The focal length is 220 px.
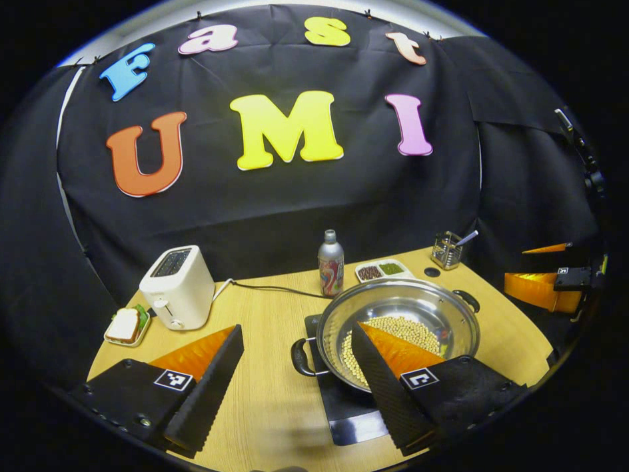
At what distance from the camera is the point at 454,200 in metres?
0.735

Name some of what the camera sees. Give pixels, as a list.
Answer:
- flat black induction cooktop (346, 407)

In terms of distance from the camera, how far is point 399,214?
74.4 centimetres

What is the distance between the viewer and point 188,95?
403 mm

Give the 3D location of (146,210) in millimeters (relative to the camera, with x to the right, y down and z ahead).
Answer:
(-511, -94, 501)

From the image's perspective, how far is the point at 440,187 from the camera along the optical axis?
0.730 m

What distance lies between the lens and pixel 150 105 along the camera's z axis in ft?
1.203

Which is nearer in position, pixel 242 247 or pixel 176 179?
pixel 176 179

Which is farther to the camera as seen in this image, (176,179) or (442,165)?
(442,165)

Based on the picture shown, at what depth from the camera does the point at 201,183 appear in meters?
0.530

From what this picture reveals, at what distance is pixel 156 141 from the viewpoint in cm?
43.0

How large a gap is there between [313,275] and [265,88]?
0.652m

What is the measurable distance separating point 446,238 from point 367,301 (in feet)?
1.387

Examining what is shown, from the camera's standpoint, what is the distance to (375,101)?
0.557 metres

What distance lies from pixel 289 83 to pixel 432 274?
76.7cm

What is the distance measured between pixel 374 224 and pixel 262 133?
502 mm

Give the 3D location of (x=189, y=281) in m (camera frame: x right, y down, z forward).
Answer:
(-0.276, 0.113, 0.405)

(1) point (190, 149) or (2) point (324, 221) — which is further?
(2) point (324, 221)
